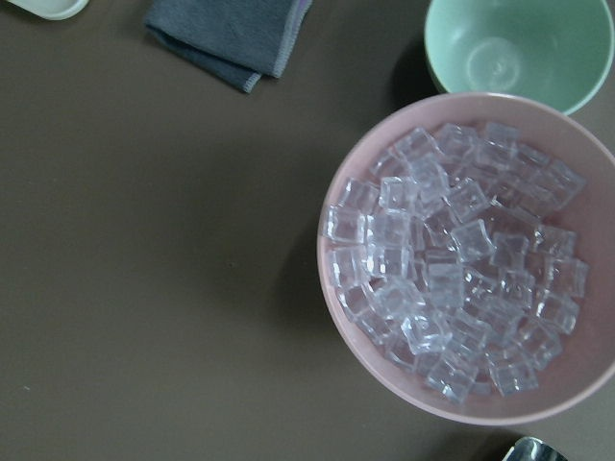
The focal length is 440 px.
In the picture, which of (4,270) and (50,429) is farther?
(4,270)

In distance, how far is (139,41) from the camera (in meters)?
0.42

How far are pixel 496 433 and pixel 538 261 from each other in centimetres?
14.4

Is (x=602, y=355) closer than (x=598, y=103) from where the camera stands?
Yes

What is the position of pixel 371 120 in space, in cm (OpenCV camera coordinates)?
(5.5, -9.5, 38.9)

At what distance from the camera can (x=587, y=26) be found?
33.9 centimetres

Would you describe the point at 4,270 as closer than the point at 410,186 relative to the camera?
No

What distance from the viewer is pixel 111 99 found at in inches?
16.40

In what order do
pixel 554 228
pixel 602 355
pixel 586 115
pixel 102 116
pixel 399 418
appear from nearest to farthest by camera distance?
pixel 602 355 → pixel 554 228 → pixel 399 418 → pixel 586 115 → pixel 102 116

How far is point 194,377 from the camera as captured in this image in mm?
370

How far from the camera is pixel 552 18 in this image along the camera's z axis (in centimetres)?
35.7

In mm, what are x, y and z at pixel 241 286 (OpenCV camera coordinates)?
(-57, 49, 379)

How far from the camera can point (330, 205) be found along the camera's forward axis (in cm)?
26.5

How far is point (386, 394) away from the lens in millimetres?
357

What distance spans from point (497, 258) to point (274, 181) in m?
0.19

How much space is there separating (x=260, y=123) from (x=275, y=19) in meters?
0.09

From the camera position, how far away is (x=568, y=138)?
0.877 feet

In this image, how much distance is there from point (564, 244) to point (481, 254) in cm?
5.1

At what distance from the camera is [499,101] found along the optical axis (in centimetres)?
26.5

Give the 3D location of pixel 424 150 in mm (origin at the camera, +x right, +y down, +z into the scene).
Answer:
(74, -51, 286)

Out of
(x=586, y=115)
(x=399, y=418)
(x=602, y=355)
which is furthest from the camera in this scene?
(x=586, y=115)

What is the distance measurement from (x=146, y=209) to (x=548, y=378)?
1.097 feet

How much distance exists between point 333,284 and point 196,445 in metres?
0.20
